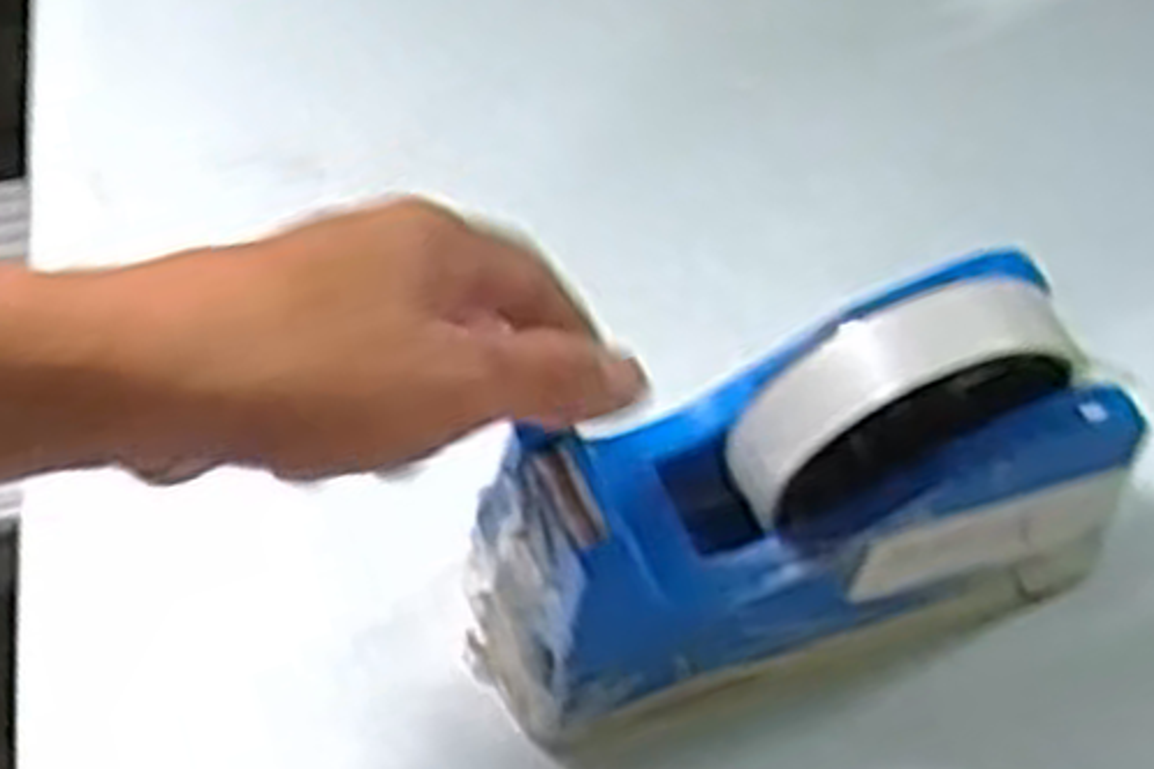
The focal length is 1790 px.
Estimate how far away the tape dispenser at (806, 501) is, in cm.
43.9
